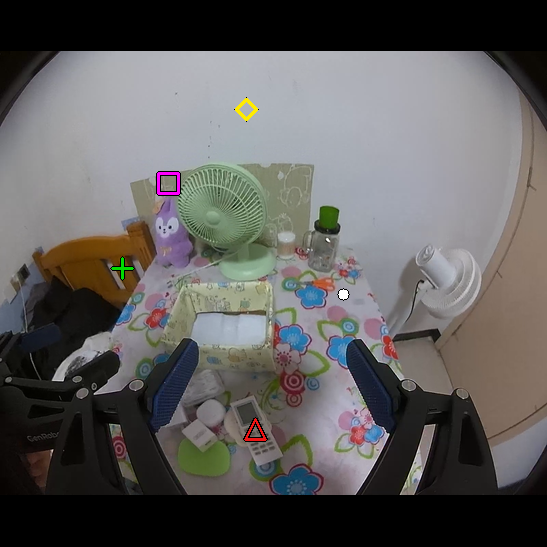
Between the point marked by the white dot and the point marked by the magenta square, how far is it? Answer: Approximately 62.5 centimeters.
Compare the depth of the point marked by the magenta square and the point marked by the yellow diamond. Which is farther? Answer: The point marked by the magenta square.
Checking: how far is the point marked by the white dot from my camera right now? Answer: Approximately 53.8 centimeters.
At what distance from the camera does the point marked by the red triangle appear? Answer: Approximately 27.9 centimeters.
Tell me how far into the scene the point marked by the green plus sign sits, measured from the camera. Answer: Approximately 72.1 centimeters.
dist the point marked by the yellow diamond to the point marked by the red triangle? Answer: Approximately 72.0 centimeters.
